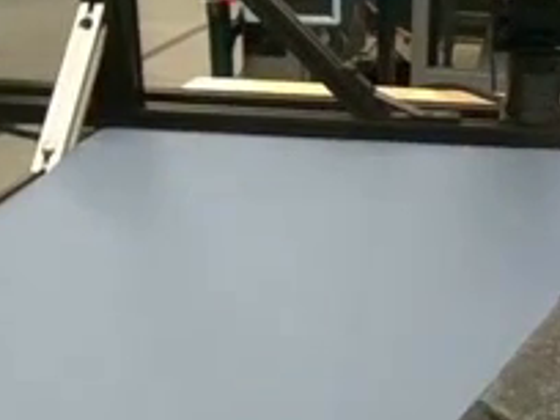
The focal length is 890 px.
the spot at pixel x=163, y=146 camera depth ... 29.3 inches
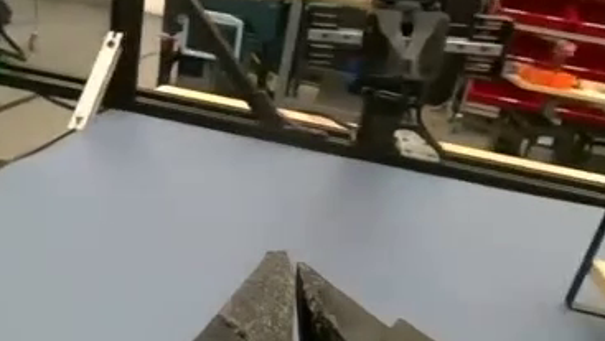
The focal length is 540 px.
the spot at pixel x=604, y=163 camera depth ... 114.8 inches
